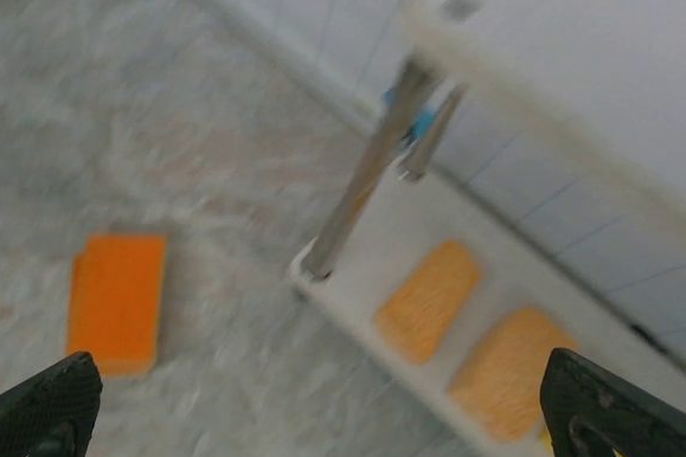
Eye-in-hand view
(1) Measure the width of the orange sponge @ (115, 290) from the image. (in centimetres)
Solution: 7.6 centimetres.
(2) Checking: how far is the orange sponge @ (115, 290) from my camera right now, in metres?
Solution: 0.404 metres.
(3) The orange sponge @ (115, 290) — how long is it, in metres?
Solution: 0.123 metres.
